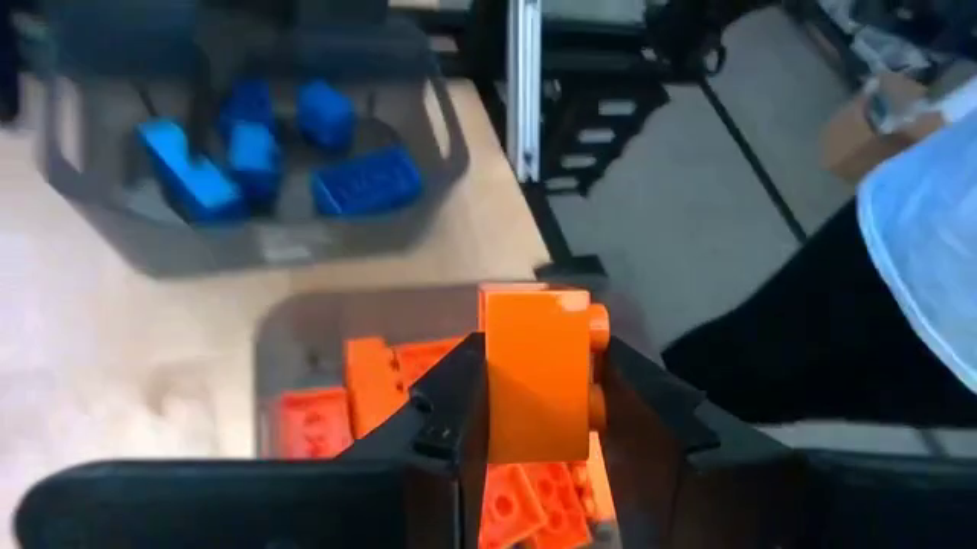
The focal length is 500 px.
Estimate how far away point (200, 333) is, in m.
0.27
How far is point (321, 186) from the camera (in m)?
0.30
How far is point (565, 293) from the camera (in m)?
0.09
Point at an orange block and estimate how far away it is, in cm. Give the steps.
Location: (313, 410)
Opposite edges: (280, 423), (348, 423)
Size in the image = 348 - 280 = 68 px
Real size: about 3.1 cm
Distance from the camera = focal length * real size / size in the image = 500 * 3.1 / 68 = 22.8 cm
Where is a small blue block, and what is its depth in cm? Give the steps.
Location: (327, 113)
Opposite edges: (326, 84), (326, 148)
Size in the image = 148 - 84 = 64 px
Real size: about 4.2 cm
Distance from the camera = focal length * real size / size in the image = 500 * 4.2 / 64 = 32.8 cm
